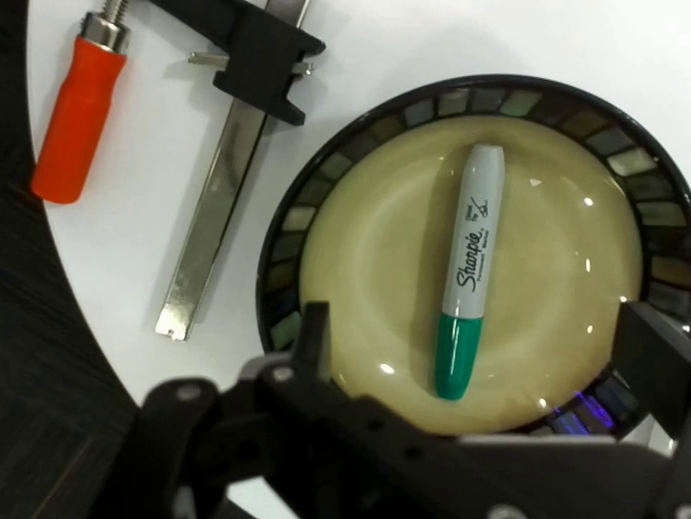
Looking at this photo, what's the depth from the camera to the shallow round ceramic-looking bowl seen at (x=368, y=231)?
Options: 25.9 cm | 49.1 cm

25.9 cm

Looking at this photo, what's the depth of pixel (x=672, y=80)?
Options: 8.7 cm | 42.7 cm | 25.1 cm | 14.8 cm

25.1 cm

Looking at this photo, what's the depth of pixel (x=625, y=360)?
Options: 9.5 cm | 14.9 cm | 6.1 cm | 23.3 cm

14.9 cm

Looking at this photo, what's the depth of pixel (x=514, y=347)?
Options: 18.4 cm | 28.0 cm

28.0 cm

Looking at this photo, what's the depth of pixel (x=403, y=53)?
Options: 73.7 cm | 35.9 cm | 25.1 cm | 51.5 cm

25.1 cm

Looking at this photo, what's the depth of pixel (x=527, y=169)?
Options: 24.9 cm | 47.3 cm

24.9 cm

